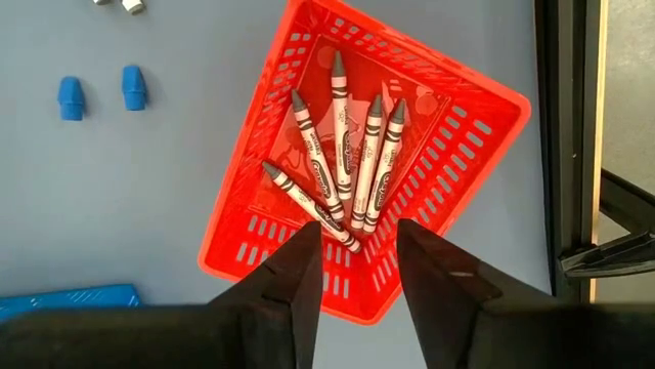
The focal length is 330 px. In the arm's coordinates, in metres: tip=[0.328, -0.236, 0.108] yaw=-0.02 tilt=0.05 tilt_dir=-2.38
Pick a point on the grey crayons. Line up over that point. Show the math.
Grey crayons: pixel (343, 154)
Going straight down, the gripper lands at: (352, 149)
Error right in the image ~ -0.006 m
Error up in the image ~ -0.003 m
Image right, in the arm's axes = (cos(yaw), sin(yaw)) = (cos(-0.02), sin(-0.02)) = (1.000, -0.020)
Image up, in the arm's axes = (-sin(yaw), cos(yaw)) = (0.020, 1.000)
Move = error right * image right + error up * image up = -0.006 * (1.000, -0.020) + (-0.003) * (0.020, 1.000) = (-0.006, -0.003) m
Goal = tip + move = (0.328, -0.236) + (-0.006, -0.003) = (0.322, -0.239) m
Distance to move = sqrt((-0.006)**2 + (-0.003)**2) = 0.007 m
Lined up to begin with (within 0.02 m)? 0.007 < 0.02, so yes
